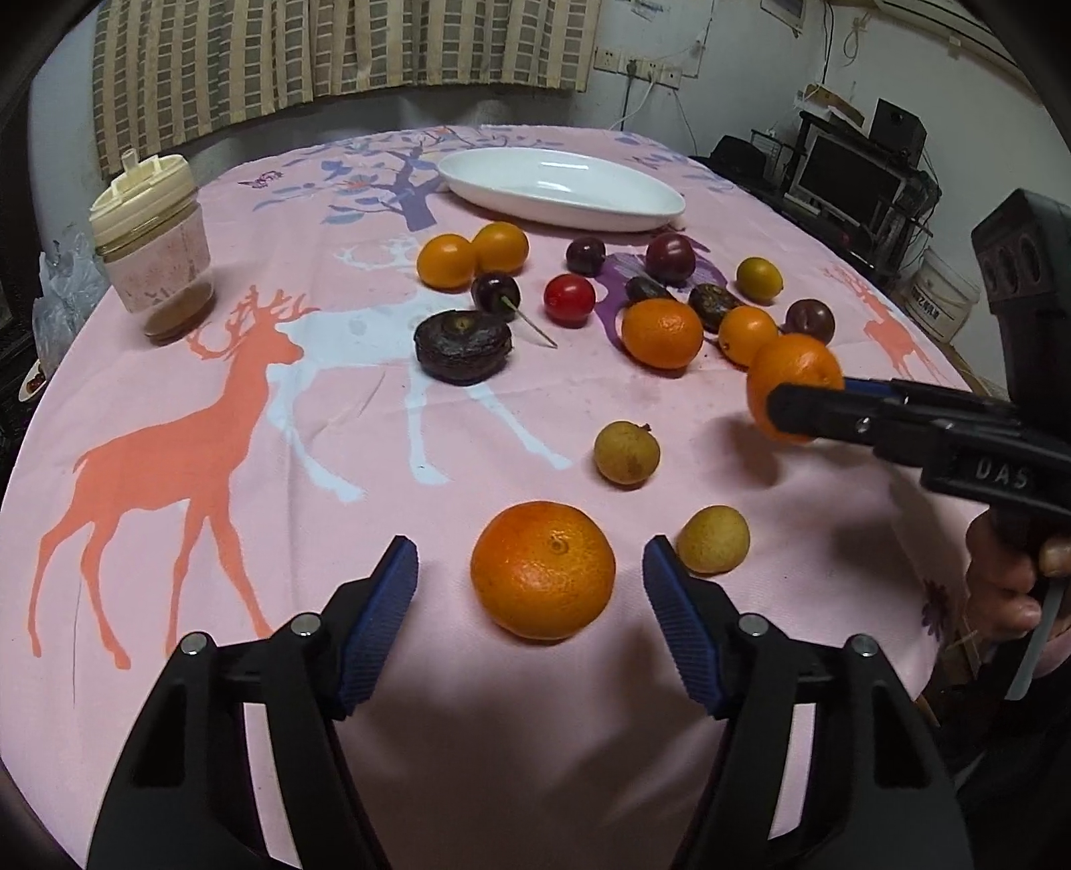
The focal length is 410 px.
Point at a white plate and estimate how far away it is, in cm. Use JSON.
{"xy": [559, 189], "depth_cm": 39.4}
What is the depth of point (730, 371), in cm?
21.9
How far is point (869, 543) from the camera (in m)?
0.139
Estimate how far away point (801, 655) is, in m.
0.066
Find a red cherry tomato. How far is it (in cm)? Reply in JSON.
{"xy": [570, 294], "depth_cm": 21.6}
